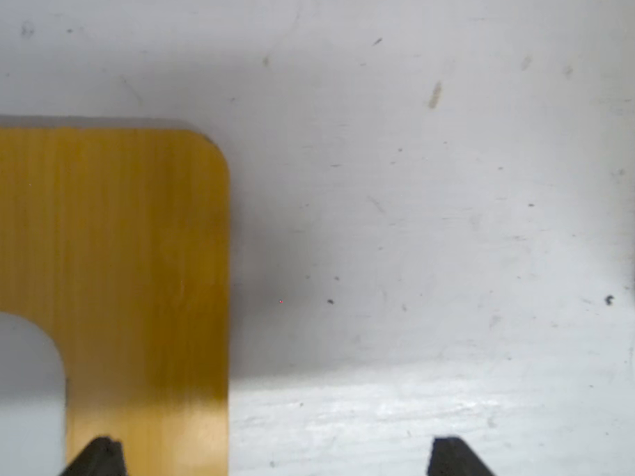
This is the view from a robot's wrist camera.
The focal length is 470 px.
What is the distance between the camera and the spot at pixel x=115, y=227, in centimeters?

12.8 cm

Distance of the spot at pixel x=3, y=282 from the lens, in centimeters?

12.5 cm

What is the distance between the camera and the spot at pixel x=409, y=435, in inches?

6.0 in

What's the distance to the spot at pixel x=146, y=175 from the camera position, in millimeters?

127 mm

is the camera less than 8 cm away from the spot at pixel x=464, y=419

no

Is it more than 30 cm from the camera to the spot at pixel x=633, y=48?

no

